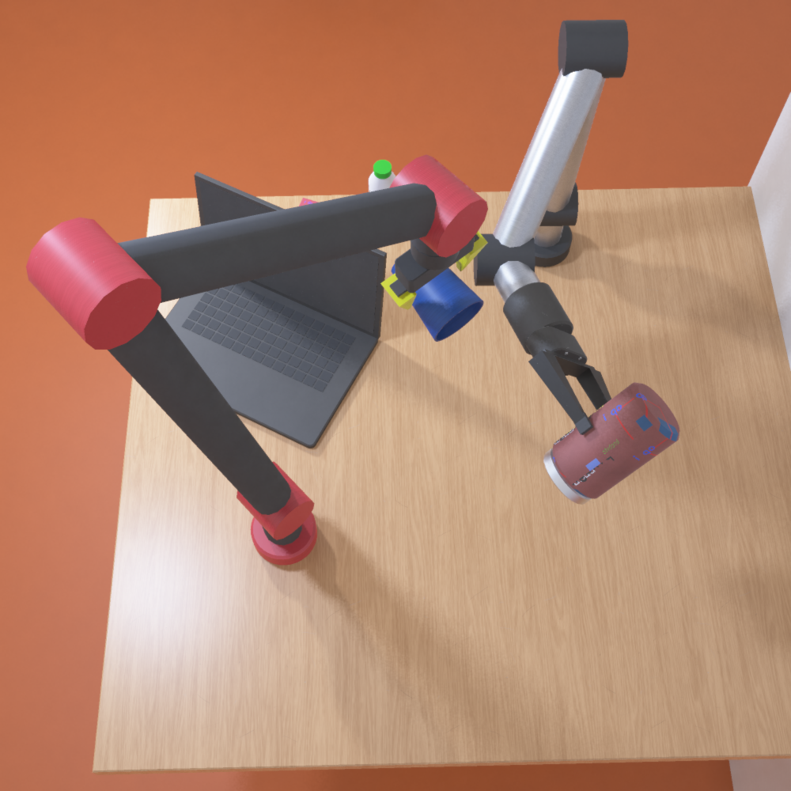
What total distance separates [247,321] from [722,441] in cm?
77.9

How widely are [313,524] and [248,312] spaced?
396 mm

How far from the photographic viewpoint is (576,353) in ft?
4.447

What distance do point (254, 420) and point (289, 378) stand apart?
89 millimetres

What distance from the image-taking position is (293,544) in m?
1.555

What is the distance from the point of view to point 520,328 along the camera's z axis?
1.375 m

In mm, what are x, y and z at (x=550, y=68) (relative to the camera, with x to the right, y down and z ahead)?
(418, -885, 2897)

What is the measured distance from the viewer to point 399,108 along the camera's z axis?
2.836m

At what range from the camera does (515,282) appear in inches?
55.02

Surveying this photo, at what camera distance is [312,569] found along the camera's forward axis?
157.4cm

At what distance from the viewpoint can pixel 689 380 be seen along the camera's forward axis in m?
1.713

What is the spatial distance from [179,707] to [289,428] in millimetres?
443

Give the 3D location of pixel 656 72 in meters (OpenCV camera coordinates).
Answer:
(0.705, -0.871, 2.889)

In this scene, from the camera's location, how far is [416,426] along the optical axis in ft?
5.507

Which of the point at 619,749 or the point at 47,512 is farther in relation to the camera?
the point at 47,512

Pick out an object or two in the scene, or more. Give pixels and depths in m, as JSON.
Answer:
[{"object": "laptop", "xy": [282, 329], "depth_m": 1.746}]

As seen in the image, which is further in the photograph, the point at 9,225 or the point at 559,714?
the point at 9,225

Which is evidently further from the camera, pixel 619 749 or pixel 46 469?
pixel 46 469
